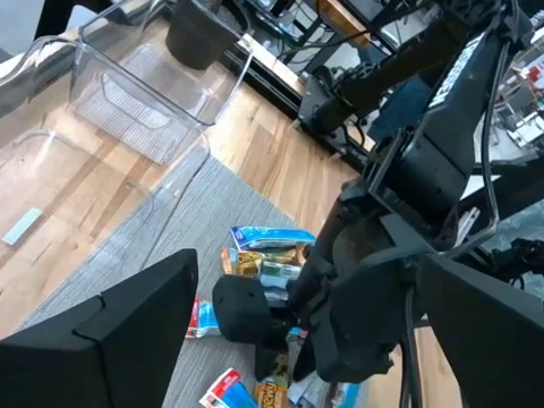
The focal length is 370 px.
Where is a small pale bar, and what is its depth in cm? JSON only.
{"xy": [22, 227], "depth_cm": 32.0}
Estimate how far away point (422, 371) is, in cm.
56.0
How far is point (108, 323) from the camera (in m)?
0.063
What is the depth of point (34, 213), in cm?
33.3
